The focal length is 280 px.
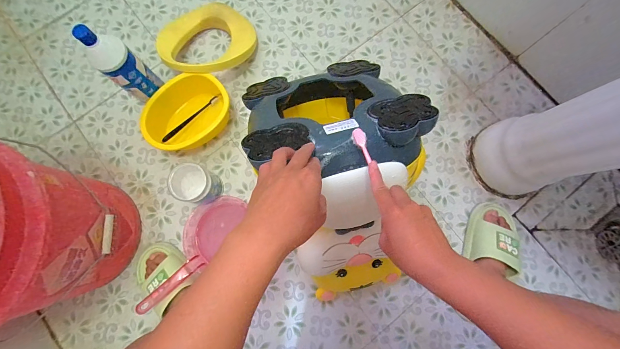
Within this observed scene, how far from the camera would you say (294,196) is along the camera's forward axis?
260mm

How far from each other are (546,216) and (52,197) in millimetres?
1057

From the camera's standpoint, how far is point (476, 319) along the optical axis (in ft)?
0.853

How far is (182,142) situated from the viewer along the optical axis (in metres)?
0.688

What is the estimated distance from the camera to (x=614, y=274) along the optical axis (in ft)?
2.292

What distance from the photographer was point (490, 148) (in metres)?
0.672

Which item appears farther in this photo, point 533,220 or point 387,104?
point 533,220

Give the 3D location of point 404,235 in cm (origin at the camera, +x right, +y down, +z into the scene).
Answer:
(10.5, 6.7, 30.7)

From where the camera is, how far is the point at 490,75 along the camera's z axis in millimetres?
784

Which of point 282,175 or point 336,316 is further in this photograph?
point 336,316

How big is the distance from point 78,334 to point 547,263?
3.758ft

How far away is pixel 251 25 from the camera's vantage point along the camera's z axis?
0.775 metres

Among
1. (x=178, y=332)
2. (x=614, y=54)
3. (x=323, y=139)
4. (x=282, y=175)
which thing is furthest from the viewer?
(x=614, y=54)

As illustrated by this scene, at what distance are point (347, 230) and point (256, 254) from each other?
0.316 metres

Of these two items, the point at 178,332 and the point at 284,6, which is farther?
the point at 284,6

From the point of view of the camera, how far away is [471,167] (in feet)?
2.389

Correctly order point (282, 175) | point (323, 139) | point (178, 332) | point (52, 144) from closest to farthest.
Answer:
point (178, 332) < point (282, 175) < point (323, 139) < point (52, 144)

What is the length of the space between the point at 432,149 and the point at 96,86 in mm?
925

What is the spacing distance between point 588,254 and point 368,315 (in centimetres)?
59.0

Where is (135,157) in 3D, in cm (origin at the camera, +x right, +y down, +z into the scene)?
(-45.4, -4.5, 72.2)

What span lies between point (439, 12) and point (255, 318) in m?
0.987

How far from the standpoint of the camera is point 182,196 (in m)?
0.599

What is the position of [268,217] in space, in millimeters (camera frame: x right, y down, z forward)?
(-36, 37, 242)
